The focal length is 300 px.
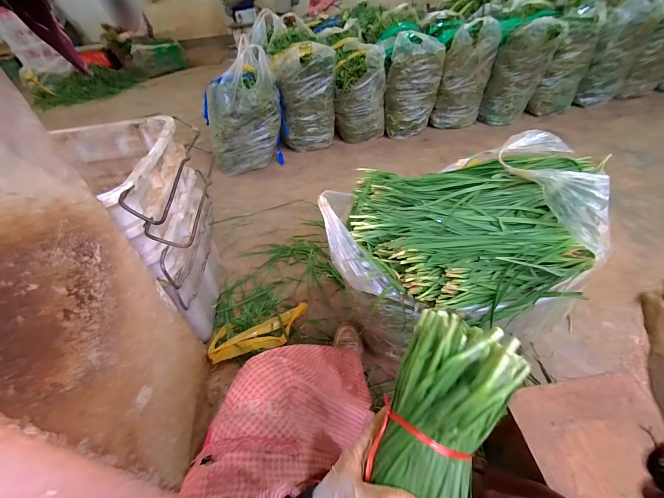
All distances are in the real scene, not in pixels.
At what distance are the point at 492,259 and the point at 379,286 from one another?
0.706 ft

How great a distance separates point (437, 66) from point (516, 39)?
35.4 centimetres

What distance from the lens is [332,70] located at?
153.4cm

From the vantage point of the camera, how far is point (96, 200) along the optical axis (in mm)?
552

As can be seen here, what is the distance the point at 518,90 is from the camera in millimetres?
1606

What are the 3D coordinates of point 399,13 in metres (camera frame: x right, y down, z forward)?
(0.370, -1.293, 1.671)

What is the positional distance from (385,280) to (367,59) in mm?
1365

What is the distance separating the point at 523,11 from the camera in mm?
1614

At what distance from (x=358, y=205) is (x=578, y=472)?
0.58 meters

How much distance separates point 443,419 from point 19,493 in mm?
612

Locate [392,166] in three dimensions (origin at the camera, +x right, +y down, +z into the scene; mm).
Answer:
(322, -437, 1613)

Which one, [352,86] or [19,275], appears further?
[352,86]

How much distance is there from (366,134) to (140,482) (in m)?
1.68

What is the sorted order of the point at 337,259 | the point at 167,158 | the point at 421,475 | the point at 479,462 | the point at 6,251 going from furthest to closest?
the point at 167,158 > the point at 479,462 > the point at 337,259 > the point at 6,251 > the point at 421,475

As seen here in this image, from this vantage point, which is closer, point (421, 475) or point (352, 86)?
point (421, 475)

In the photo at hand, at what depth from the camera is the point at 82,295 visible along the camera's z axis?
45.8cm

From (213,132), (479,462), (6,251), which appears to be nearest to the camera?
(6,251)

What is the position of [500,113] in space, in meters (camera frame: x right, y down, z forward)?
(0.941, -0.756, 1.692)

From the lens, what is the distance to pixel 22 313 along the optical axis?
355 mm

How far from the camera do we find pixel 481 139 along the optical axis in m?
1.71

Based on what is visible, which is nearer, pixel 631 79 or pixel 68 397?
pixel 68 397

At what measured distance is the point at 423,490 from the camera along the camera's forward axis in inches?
9.82

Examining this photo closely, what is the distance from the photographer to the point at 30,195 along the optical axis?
40.8 centimetres
